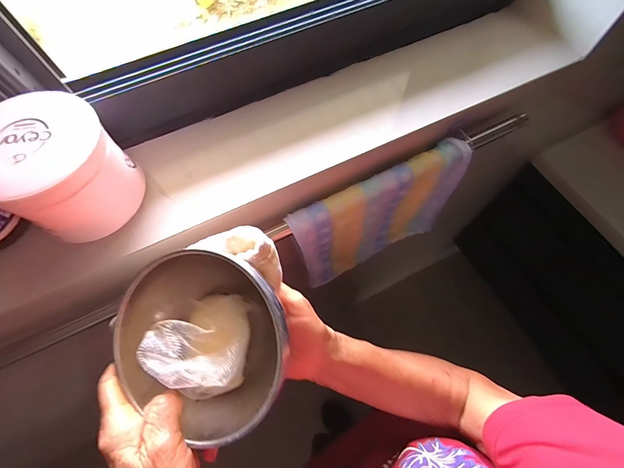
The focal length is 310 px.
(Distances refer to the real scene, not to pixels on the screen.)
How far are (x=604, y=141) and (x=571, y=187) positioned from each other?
0.20 m

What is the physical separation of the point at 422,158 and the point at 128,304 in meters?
0.33

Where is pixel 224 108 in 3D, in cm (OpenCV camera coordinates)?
(-17.3, -24.9, 61.8)

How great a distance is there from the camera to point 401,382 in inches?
12.46

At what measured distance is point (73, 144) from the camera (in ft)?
0.77

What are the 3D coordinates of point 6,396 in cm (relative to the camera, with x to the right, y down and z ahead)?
(-115.4, 61.3, 117.8)

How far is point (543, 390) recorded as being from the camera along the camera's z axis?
3.548ft

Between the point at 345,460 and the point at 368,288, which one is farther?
the point at 368,288

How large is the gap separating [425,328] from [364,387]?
1.14m

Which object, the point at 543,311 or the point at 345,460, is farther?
the point at 543,311

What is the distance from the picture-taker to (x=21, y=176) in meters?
0.22

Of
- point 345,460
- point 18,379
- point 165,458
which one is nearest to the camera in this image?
point 165,458

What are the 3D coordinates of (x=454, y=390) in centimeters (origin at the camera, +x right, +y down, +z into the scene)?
(14.7, 16.1, 32.1)

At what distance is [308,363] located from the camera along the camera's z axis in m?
0.29

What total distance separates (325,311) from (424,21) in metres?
1.15

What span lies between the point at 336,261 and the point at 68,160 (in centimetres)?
34.4

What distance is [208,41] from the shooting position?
423mm

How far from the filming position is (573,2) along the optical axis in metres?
0.48

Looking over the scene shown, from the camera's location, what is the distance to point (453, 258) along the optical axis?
44.69 inches

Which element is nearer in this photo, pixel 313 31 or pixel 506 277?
pixel 313 31

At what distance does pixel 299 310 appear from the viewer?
0.28 meters

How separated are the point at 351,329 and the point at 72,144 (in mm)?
1338

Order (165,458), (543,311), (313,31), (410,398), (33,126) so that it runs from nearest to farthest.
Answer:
(165,458) → (33,126) → (410,398) → (313,31) → (543,311)
